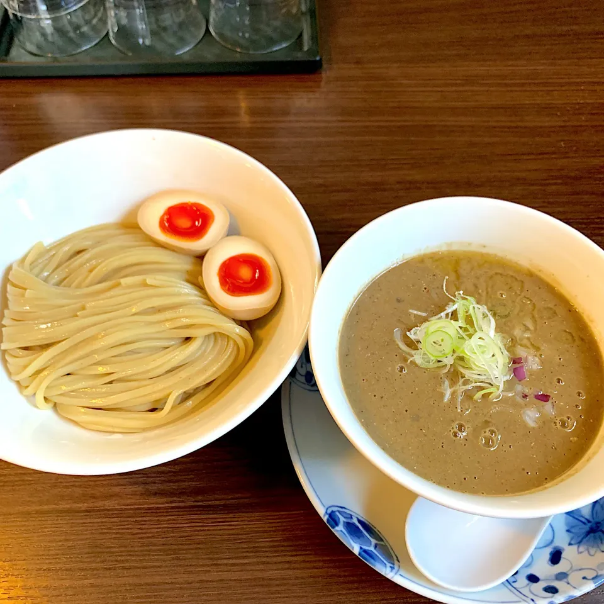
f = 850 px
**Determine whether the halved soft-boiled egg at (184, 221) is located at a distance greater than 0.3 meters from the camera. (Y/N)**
Y

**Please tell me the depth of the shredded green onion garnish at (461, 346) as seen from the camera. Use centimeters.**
42.4 centimeters, roughly.

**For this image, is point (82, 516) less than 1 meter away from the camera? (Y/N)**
Y

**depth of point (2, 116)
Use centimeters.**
The depth is 60.8 centimeters.

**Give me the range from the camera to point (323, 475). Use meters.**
0.450 meters or so.

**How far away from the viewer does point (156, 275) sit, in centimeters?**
I'd say 49.0 centimeters.

